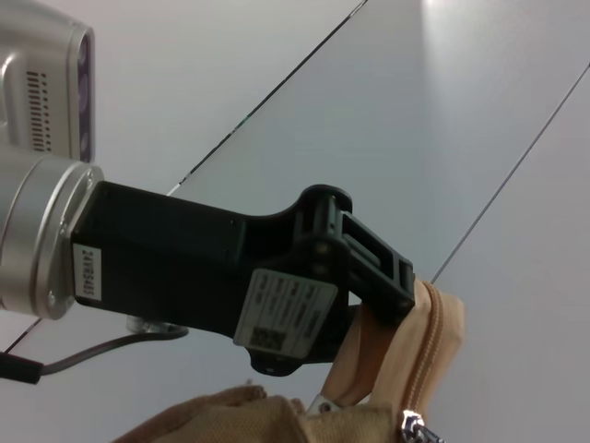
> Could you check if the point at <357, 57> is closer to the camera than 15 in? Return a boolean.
false
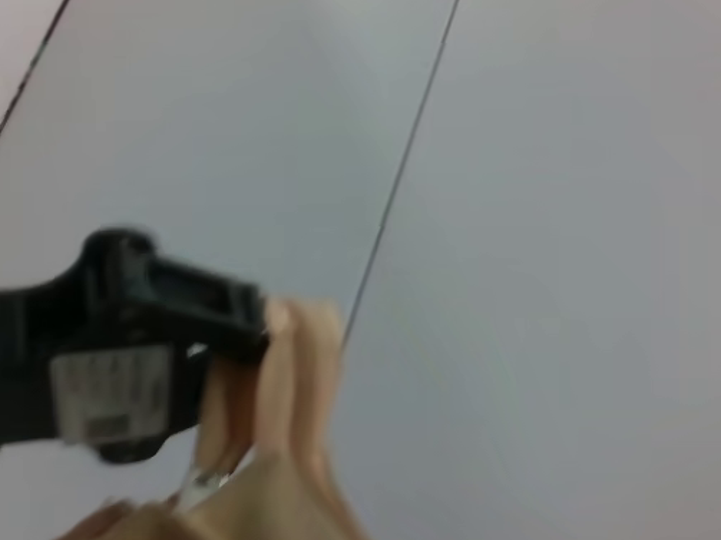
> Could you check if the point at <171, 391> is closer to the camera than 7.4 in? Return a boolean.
false
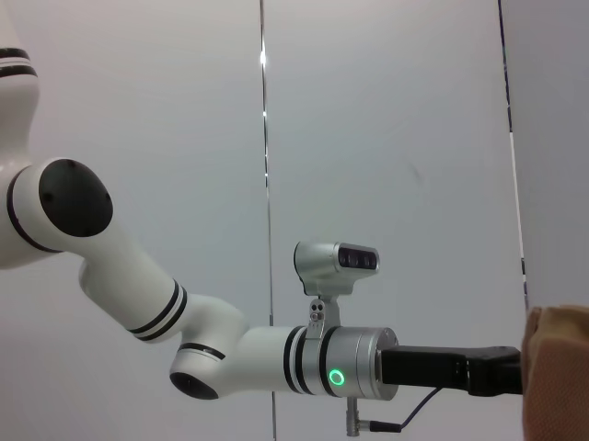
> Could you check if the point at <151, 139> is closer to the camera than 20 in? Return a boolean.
false
